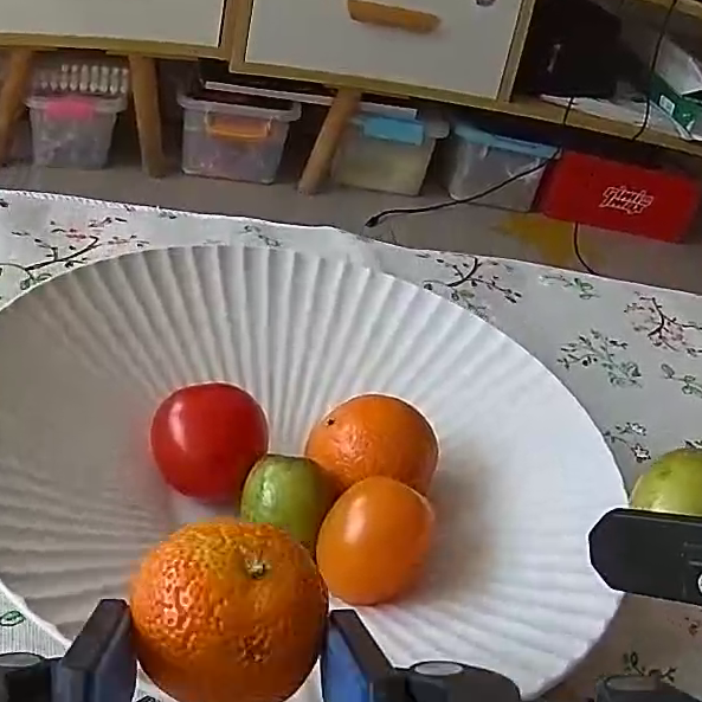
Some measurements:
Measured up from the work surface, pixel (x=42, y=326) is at 1.3 inches.
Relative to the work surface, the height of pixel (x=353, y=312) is 1.2 inches.
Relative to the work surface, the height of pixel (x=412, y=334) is 1.2 inches.
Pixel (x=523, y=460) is 1.1 inches above the work surface.
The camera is 8.0 inches above the work surface.
